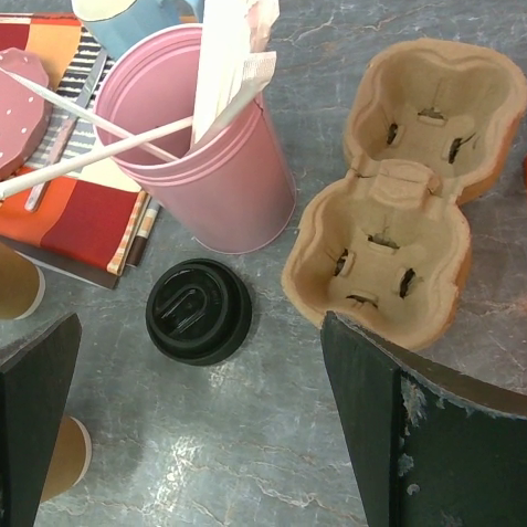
Guess how far the black dome lid is from the lens. No need to be exact.
34cm
How far apart are the fingertips and the cardboard cup carrier? No need to be exact.
19cm
How far ahead of the fingertips, in the direction they point, is the single lidless brown paper cup? No need to be exact.
3cm
Is the target, the single lidless brown paper cup, left or right of where the fingers are?
left
